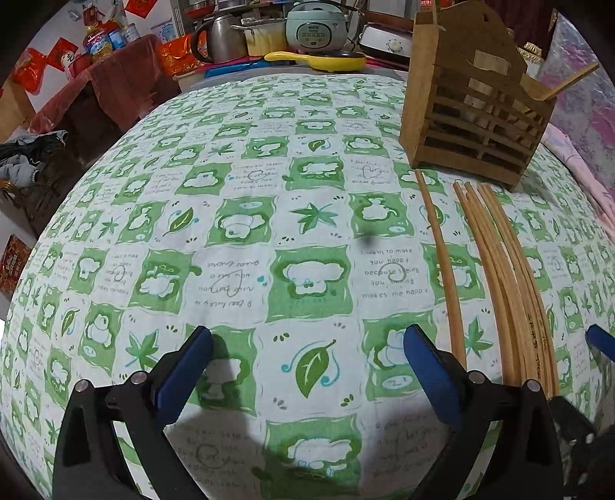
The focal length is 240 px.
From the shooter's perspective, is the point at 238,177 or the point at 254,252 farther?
the point at 238,177

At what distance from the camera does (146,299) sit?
12.1 centimetres

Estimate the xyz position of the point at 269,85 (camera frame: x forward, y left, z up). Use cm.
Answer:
(34.4, 7.3, 32.8)

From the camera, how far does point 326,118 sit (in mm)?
243

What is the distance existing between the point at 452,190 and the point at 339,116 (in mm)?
162

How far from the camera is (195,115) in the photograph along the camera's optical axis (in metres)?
0.279

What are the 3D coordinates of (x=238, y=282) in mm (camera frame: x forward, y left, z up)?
(128, 39, -11)

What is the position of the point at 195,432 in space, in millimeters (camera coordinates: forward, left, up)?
(82, 54, -82)

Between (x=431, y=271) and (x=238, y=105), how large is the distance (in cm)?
33.3

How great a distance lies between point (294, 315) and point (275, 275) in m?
0.026

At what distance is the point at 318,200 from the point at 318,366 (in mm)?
110

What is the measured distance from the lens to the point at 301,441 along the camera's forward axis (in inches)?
3.31

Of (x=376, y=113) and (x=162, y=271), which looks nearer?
(x=162, y=271)

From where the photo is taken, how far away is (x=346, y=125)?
233 millimetres

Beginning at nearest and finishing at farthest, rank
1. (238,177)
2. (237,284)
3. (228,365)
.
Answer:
(228,365), (237,284), (238,177)

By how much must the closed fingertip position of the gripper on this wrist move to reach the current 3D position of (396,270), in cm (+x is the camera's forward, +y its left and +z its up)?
(0.2, -5.2, 3.0)

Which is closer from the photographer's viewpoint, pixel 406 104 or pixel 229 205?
pixel 229 205

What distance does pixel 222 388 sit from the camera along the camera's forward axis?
97 mm

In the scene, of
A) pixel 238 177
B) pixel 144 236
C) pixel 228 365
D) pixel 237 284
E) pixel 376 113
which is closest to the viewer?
pixel 228 365

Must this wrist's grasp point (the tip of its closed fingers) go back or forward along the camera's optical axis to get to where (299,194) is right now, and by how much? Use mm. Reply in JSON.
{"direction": "forward", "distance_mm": 36}

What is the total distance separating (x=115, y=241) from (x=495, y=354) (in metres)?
0.284

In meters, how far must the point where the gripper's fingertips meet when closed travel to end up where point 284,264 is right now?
0.037

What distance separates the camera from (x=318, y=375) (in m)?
0.102

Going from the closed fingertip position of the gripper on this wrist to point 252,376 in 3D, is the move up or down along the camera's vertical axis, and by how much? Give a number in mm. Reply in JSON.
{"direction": "down", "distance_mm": 19}

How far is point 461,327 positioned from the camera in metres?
0.111

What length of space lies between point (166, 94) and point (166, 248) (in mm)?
2112

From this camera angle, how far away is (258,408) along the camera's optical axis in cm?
9.2
